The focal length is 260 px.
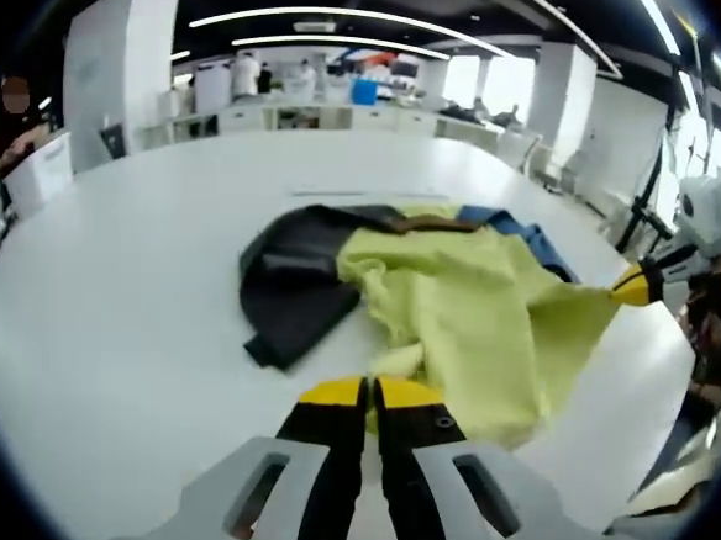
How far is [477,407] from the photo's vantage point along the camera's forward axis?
0.148m

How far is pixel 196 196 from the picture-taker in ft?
1.294

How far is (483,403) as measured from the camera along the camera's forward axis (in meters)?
0.151

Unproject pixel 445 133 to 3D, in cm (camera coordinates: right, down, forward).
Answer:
(99.7, -162.1, 270.3)

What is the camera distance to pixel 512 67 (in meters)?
3.486

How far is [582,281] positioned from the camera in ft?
1.005

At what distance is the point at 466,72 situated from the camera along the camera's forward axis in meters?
4.564

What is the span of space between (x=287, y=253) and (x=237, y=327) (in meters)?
0.091

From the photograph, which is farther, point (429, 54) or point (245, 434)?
point (429, 54)

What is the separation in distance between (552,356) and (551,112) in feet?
15.184

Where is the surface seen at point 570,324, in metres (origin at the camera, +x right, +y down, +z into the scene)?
(0.204, 0.055, 0.191)

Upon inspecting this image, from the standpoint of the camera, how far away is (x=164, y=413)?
13.4cm

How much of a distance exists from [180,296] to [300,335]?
0.142 m

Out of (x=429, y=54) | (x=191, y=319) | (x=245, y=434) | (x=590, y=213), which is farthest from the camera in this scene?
(x=429, y=54)

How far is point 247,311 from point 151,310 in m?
0.118

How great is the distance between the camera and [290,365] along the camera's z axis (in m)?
0.188

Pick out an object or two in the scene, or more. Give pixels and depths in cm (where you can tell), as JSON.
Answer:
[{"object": "white table", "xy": [124, 298]}, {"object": "garment", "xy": [468, 310], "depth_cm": 22.2}, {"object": "black sleeve", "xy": [289, 284], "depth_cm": 23.8}]
